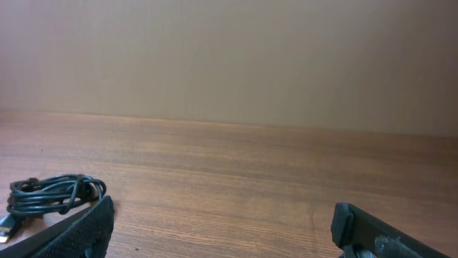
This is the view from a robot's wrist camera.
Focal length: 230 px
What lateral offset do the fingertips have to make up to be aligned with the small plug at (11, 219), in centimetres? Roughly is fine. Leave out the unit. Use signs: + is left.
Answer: 29
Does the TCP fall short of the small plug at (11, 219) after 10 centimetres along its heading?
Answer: yes
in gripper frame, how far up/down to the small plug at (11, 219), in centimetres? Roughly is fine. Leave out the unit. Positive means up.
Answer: -17
